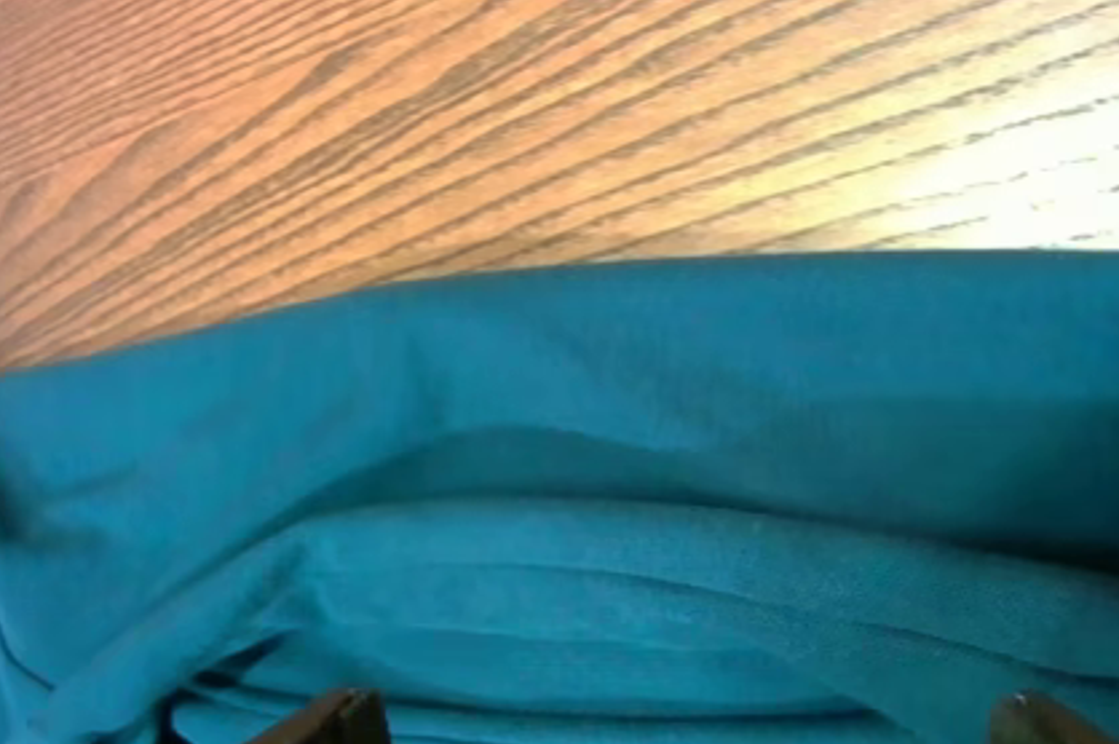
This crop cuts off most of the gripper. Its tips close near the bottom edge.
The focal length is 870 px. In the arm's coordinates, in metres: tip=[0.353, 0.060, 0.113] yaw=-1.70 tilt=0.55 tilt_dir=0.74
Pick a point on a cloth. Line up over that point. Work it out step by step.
Cloth: pixel (700, 515)
Where the gripper would land: (874, 553)
Offset right in the image ~ -0.043 m
Offset up in the image ~ 0.003 m
Image right, in the arm's axes = (cos(yaw), sin(yaw)) = (cos(-1.70), sin(-1.70)) = (-0.129, -0.992)
Image up, in the arm's axes = (-sin(yaw), cos(yaw)) = (0.992, -0.129)
Move = offset right * image right + offset up * image up = -0.043 * (-0.129, -0.992) + 0.003 * (0.992, -0.129) = (0.009, 0.042) m
Goal = tip + move = (0.353, 0.060) + (0.009, 0.042) = (0.362, 0.102) m
Length of the move = sqrt(0.009**2 + 0.042**2) = 0.043 m
Lined up before the move (within 0.02 m)? 0.043 >= 0.02, so no
